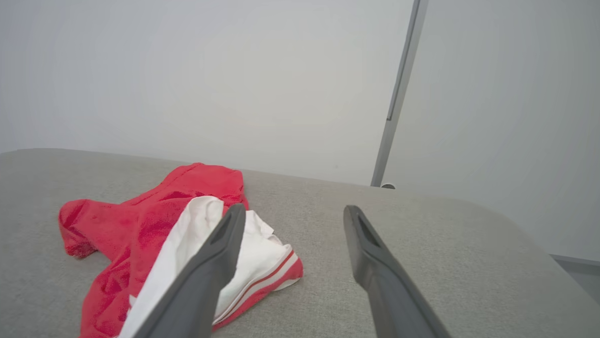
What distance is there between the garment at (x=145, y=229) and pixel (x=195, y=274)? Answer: 16.1 cm
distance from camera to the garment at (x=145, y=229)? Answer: 19.8 cm
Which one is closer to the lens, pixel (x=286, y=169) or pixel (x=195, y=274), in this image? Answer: pixel (x=195, y=274)
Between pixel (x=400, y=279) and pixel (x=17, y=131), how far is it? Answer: 107.2 cm
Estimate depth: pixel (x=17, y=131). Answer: 67.4 cm
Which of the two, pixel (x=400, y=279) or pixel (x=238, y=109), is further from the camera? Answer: pixel (x=238, y=109)
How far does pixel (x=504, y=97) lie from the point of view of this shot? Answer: 55.1 cm
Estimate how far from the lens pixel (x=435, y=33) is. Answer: 51.3 cm
